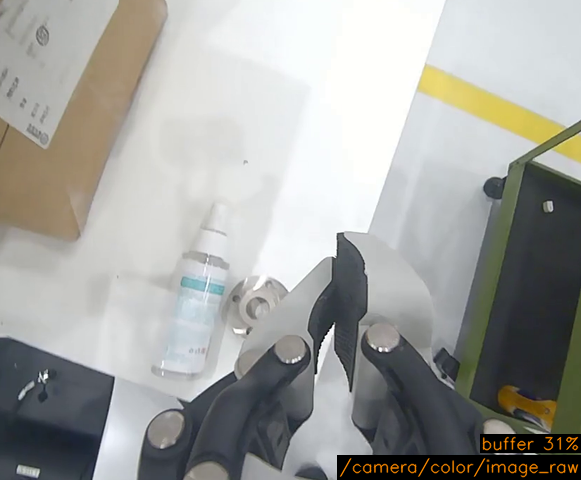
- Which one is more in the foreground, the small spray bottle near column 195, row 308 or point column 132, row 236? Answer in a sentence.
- Of the two, the small spray bottle near column 195, row 308 and point column 132, row 236, the one nearest the camera is the small spray bottle near column 195, row 308.
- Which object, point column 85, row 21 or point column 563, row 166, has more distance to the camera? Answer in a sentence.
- Comparing point column 85, row 21 with point column 563, row 166, the object at greater depth is point column 563, row 166.
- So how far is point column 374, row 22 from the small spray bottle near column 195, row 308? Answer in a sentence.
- A straight line from point column 374, row 22 to the small spray bottle near column 195, row 308 would be 13.2 inches long.
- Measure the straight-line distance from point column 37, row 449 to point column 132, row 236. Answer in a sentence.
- Between point column 37, row 449 and point column 132, row 236, the distance is 23.2 inches.
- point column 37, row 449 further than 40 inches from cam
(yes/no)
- no
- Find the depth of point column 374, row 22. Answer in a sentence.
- From the lens, point column 374, row 22 is about 14.0 inches away.
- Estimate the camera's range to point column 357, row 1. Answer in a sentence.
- Seen from the camera, point column 357, row 1 lies at a depth of 14.2 inches.
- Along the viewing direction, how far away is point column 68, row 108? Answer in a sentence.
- Point column 68, row 108 appears at a camera distance of 9.7 inches.
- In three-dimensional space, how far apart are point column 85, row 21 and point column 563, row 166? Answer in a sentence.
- distance from point column 85, row 21 to point column 563, row 166 is roughly 51.1 inches
